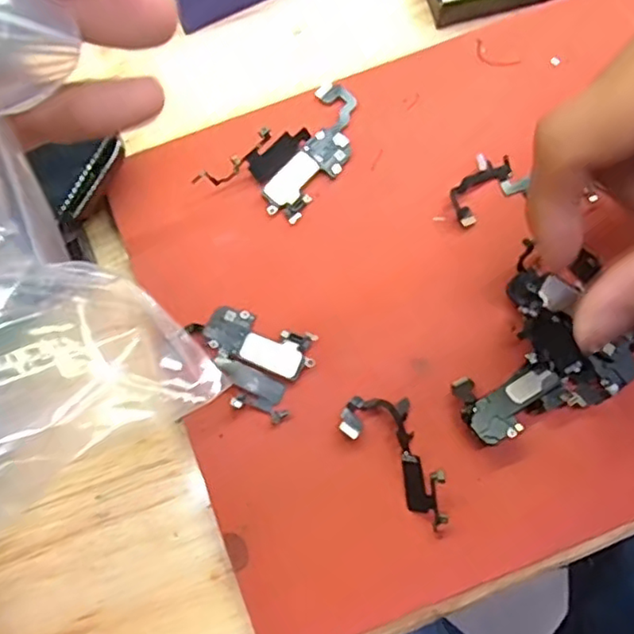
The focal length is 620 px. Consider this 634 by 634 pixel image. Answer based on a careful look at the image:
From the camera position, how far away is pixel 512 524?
0.722 ft

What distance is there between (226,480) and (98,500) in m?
0.050

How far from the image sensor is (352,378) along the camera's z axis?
22.6 centimetres

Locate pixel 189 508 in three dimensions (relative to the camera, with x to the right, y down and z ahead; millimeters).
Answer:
(-47, 70, 226)

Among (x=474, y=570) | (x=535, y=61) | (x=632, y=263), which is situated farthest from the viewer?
(x=535, y=61)

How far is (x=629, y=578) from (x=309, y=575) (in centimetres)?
25.6

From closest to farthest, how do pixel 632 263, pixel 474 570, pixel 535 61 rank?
pixel 632 263 → pixel 474 570 → pixel 535 61

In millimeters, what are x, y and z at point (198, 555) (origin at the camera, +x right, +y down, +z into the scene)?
(-43, 86, 222)

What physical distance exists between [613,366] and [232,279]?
5.55 inches

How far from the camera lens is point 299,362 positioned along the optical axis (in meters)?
0.225

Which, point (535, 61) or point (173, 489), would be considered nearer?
point (173, 489)

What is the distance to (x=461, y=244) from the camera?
0.236 meters

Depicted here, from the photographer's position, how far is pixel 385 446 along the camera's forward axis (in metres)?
0.221

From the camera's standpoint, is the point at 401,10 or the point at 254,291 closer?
the point at 254,291

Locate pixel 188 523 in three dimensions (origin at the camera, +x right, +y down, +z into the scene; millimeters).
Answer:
(-47, 75, 224)

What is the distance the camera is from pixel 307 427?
8.79 inches

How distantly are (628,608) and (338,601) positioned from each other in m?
0.254

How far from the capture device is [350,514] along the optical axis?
8.63 inches

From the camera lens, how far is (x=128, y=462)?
23.0cm

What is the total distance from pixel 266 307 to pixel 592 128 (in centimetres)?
12.3

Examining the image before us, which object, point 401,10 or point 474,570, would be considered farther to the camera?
point 401,10

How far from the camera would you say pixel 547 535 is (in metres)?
0.221
